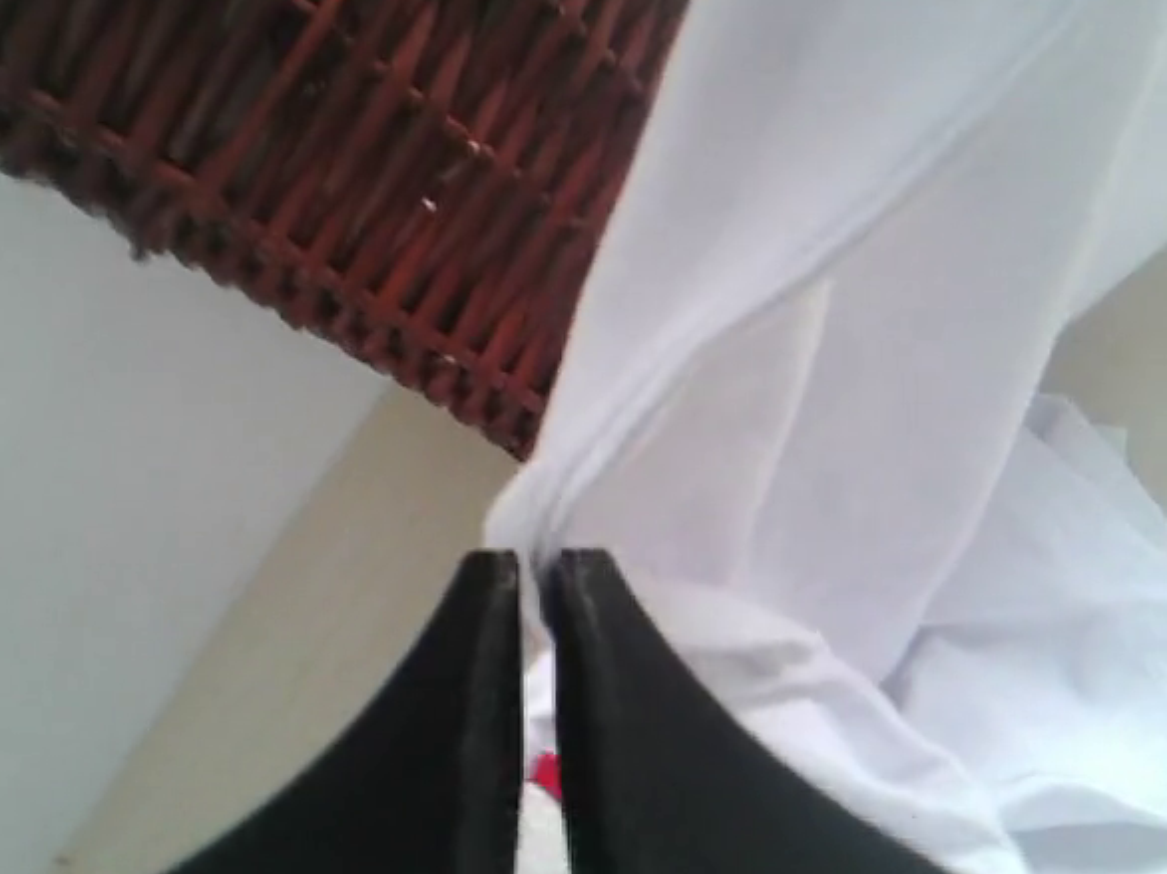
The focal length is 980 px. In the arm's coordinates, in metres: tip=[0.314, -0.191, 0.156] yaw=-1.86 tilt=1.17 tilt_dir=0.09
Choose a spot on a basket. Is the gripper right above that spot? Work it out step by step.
Basket: pixel (367, 124)
Spot straight below the gripper: (1044, 865)
Offset right in the picture ≈ -0.062 m
Offset up in the picture ≈ 0.154 m
Picture right, in the arm's axes = (cos(yaw), sin(yaw)) = (cos(-1.86), sin(-1.86)) = (-0.285, -0.958)
Picture up, in the arm's axes = (-sin(yaw), cos(yaw)) = (0.958, -0.285)
Move = offset right * picture right + offset up * picture up = -0.062 * (-0.285, -0.958) + 0.154 * (0.958, -0.285) = (0.165, 0.016) m
New position = tip + move = (0.314, -0.191) + (0.165, 0.016) = (0.479, -0.175) m
Length of the move = sqrt(0.165^2 + 0.016^2) = 0.166 m
Lined up (within 0.02 m)? 0.166 >= 0.02, so no
